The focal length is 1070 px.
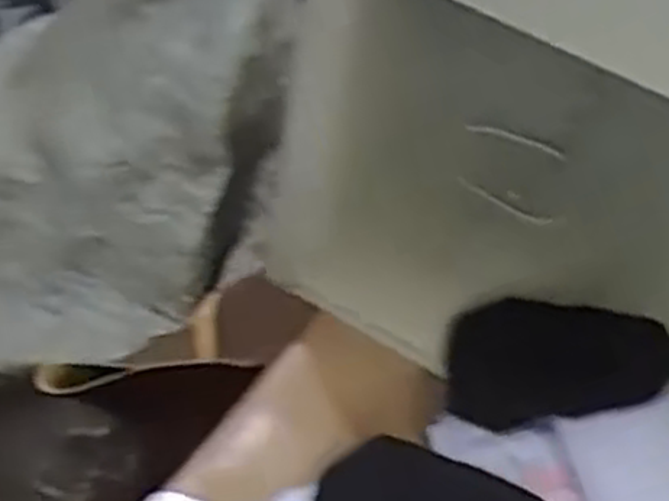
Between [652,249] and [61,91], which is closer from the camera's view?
[652,249]

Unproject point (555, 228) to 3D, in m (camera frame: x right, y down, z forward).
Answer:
(0.122, -0.012, 0.597)

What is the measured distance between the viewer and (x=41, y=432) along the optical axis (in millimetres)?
849

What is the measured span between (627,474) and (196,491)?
199mm

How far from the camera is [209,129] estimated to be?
891mm

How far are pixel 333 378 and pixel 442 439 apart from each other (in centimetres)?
6.0

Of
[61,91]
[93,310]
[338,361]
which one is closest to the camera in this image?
[338,361]

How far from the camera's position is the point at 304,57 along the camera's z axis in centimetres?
60.7

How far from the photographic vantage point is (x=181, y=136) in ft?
2.929

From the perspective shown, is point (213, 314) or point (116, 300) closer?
point (213, 314)

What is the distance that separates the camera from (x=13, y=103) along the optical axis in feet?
3.128

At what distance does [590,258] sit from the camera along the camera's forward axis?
0.581 metres

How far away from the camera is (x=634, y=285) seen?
0.577m

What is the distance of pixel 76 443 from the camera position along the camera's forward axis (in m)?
0.848

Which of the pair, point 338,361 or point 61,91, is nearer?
point 338,361

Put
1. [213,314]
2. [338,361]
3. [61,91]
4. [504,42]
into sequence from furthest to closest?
[61,91] > [213,314] > [504,42] > [338,361]

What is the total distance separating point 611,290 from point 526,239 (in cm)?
5.3

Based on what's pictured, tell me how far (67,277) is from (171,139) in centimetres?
14.2

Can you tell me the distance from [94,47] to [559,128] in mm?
500

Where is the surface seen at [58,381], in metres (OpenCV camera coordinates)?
(-0.179, 0.085, 0.689)

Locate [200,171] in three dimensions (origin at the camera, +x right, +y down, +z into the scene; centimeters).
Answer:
(-11.1, -6.5, 89.0)

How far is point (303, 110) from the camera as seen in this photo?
2.115 ft

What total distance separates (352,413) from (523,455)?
3.29 inches
